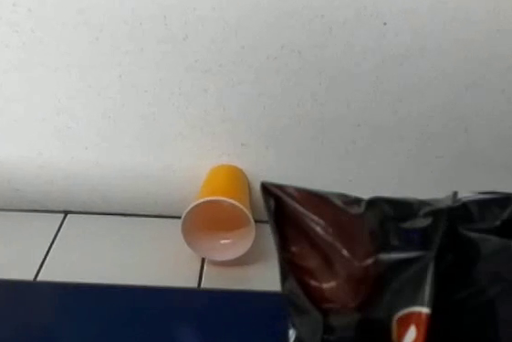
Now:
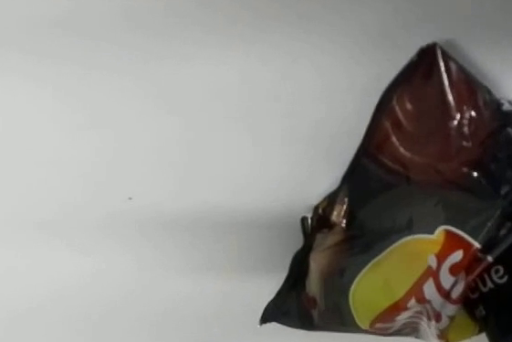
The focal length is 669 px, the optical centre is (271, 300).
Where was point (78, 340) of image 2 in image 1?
out of view
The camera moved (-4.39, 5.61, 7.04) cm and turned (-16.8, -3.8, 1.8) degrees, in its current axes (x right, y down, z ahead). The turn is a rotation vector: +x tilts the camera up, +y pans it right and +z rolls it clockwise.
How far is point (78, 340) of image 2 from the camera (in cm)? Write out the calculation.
In image 1: out of view, so can't triangulate
Estimated depth ≈ 32.3 cm
